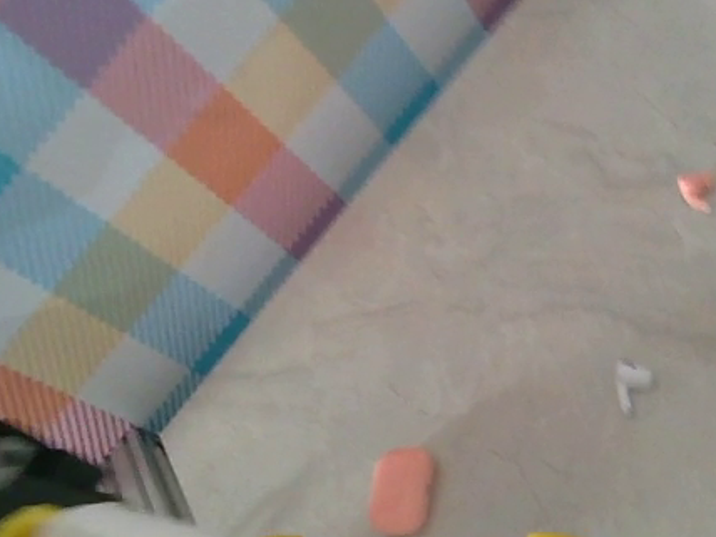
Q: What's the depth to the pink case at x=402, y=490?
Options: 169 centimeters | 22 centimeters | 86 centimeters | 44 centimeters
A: 44 centimeters
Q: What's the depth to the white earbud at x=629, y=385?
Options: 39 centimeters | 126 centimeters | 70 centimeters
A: 39 centimeters
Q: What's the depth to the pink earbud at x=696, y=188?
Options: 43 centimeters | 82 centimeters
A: 43 centimeters
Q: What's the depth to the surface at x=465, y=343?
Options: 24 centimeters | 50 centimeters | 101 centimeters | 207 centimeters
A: 50 centimeters
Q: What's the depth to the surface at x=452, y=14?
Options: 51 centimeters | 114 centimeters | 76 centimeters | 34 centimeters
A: 76 centimeters
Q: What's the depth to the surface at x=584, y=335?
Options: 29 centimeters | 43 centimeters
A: 43 centimeters
